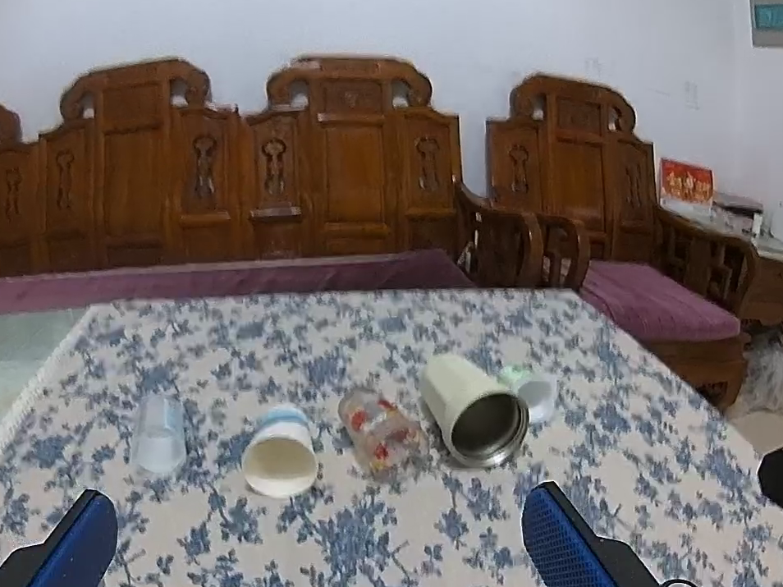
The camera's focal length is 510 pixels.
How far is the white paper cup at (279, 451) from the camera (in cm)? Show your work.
Physical size ≈ 6.8 cm
Opposite edges: (242, 460), (311, 445)
Size in pixels = sqrt((311 - 242)^2 + (460 - 445)^2) = 71 px
Distance from the camera = focal length * physical size / size in pixels = 510 * 6.8 / 71 = 48.8 cm
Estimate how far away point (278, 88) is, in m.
1.441
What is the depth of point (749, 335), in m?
1.164
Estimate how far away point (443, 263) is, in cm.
147.1
